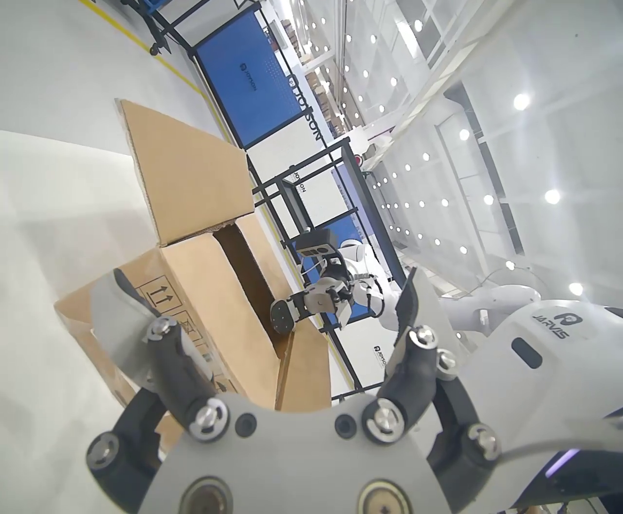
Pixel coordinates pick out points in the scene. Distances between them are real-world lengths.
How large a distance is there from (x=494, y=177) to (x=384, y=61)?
2.957 meters

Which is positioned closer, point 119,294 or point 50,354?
point 119,294

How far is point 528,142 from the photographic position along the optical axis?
310.7cm

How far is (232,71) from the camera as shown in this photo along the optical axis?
3047mm

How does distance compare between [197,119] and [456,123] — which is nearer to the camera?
[197,119]

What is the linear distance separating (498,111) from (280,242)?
12.662 feet

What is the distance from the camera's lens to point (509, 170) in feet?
11.789

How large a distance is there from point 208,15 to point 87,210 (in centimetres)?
392.2

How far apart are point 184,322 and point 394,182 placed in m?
6.648

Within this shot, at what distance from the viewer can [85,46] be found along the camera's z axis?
124.1 cm

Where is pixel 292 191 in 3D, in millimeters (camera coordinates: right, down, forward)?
(-30, -392, 1313)

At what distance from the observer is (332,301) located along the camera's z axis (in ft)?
1.258

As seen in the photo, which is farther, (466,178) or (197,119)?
(466,178)

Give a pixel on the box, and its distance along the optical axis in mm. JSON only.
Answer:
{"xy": [204, 281], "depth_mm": 245}

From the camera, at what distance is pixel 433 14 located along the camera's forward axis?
306.7 centimetres

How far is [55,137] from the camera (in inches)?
35.72

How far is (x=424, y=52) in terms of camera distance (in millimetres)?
3616

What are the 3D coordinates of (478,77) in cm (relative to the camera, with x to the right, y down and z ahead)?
(274.4, -280.0, 327.5)
